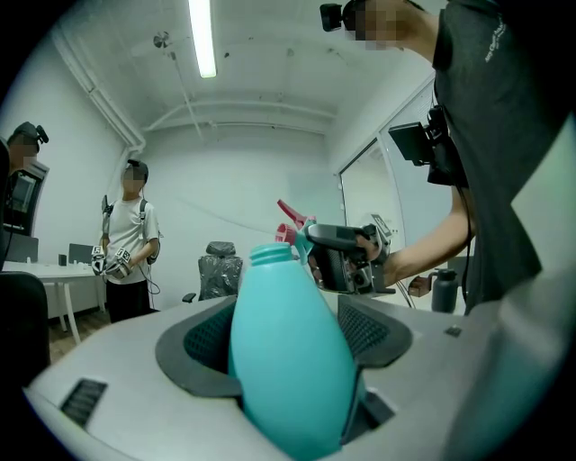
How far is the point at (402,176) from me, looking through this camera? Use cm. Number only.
104.1
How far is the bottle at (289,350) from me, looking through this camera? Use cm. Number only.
4.5
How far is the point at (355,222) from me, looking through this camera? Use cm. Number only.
183.0
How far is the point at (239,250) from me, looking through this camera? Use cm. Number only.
192.5
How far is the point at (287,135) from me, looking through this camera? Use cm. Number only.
256.1
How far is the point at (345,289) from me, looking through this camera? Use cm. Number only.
20.7
